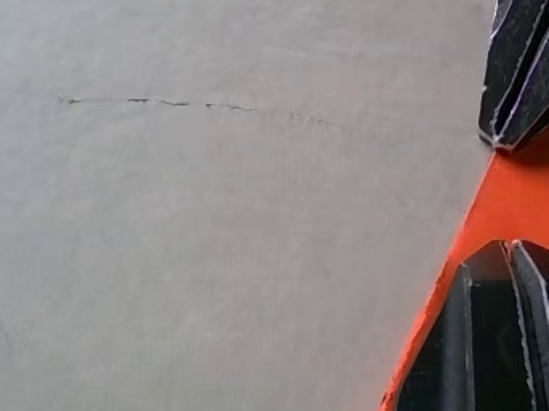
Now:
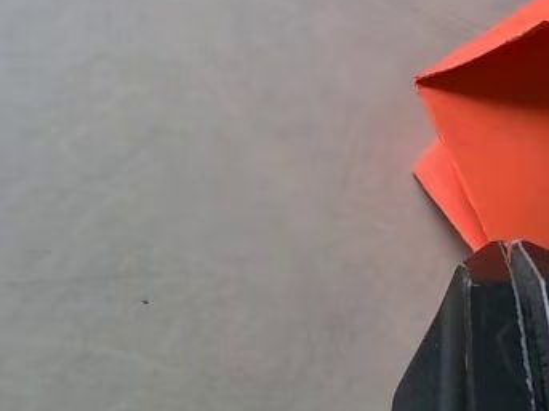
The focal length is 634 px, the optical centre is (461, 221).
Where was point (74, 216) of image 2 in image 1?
out of view
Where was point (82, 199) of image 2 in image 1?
out of view
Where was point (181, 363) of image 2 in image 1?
out of view
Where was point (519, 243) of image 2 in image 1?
on the gripper
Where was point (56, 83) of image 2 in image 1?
out of view
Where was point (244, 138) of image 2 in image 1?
out of view
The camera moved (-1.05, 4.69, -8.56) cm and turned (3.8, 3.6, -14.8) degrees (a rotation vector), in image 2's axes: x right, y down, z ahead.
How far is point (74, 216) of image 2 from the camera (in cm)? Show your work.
Match in image 1: out of view, so can't triangulate
Depth ≈ 12.2 cm
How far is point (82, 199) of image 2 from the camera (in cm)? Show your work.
Match in image 1: out of view, so can't triangulate
Depth ≈ 12.5 cm
